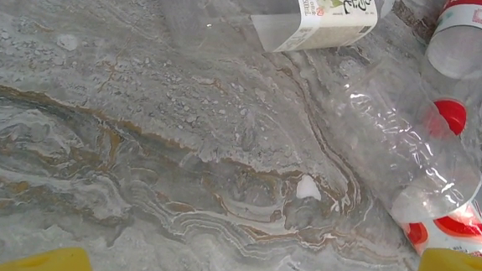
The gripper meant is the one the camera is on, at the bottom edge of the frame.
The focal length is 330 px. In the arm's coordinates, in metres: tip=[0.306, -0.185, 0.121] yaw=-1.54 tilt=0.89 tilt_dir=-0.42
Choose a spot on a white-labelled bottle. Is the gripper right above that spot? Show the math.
White-labelled bottle: pixel (230, 2)
Going straight down, the gripper lands at: (164, 260)
Gap right in the picture ≈ 0.033 m
Gap up in the picture ≈ 0.184 m
Picture right, in the arm's axes = (cos(yaw), sin(yaw)) = (cos(-1.54), sin(-1.54)) = (0.031, -1.000)
Picture up, in the arm's axes = (-sin(yaw), cos(yaw)) = (1.000, 0.031)
Move = gap right × picture right + gap up × picture up = 0.033 × (0.031, -1.000) + 0.184 × (1.000, 0.031) = (0.185, -0.027) m
Target = tip + move = (0.306, -0.185) + (0.185, -0.027) = (0.491, -0.212) m
Length of the move = √(0.185² + (-0.027)²) = 0.187 m
Lined up (within 0.02 m)? 0.187 ≥ 0.02, so no
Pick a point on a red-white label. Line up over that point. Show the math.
Red-white label: pixel (478, 0)
Going straight down, the gripper lands at: (164, 260)
Gap right in the picture ≈ 0.274 m
Gap up in the picture ≈ 0.241 m
Picture right, in the arm's axes = (cos(yaw), sin(yaw)) = (cos(-1.54), sin(-1.54)) = (0.031, -1.000)
Picture up, in the arm's axes = (-sin(yaw), cos(yaw)) = (1.000, 0.031)
Move = gap right × picture right + gap up × picture up = 0.274 × (0.031, -1.000) + 0.241 × (1.000, 0.031) = (0.249, -0.267) m
Target = tip + move = (0.306, -0.185) + (0.249, -0.267) = (0.555, -0.452) m
Length of the move = √(0.249² + (-0.267)²) = 0.365 m
Lined up before the move (within 0.02 m)? 0.365 ≥ 0.02, so no
